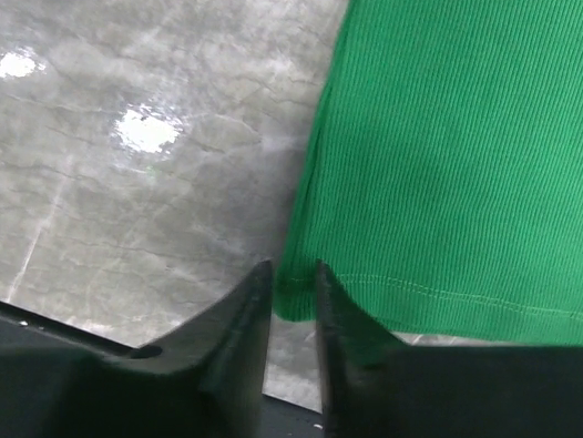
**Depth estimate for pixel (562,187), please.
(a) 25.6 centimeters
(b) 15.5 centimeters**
(b)

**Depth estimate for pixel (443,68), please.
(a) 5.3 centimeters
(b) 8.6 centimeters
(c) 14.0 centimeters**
(c)

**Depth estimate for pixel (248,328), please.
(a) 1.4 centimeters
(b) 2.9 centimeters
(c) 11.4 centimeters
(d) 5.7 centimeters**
(c)

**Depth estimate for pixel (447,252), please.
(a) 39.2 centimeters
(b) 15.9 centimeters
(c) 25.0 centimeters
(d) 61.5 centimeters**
(b)

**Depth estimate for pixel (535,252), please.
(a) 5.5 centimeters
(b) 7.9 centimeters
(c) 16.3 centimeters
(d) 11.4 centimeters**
(c)

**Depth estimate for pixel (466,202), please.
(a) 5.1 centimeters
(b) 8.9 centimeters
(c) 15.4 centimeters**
(c)

